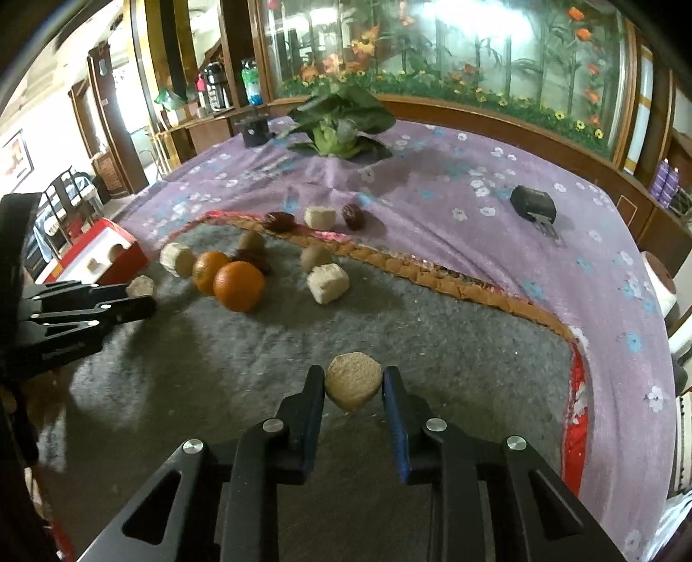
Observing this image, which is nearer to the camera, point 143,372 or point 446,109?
point 143,372

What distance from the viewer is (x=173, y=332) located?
0.17m

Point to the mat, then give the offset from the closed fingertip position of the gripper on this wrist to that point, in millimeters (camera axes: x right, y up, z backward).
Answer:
(432,328), offset (51, 23, -29)

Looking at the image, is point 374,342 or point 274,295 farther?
point 274,295

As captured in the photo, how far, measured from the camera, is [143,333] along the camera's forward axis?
16.8 cm

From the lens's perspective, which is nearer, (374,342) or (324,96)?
(374,342)

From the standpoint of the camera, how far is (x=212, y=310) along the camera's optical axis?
180 mm

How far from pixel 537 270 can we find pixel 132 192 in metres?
4.13

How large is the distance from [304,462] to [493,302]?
14.9cm

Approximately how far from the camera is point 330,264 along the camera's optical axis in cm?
16.7

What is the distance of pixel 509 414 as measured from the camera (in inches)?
4.71

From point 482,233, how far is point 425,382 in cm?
16.3

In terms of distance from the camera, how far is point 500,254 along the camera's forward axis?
0.670ft

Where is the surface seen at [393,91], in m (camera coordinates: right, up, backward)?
(0.205, 0.987, -0.907)

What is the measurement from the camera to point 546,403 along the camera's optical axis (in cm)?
11.7

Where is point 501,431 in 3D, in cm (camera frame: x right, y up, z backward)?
(8.2, -6.7, -11.5)

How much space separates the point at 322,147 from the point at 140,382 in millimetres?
356

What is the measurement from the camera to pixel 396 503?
100mm
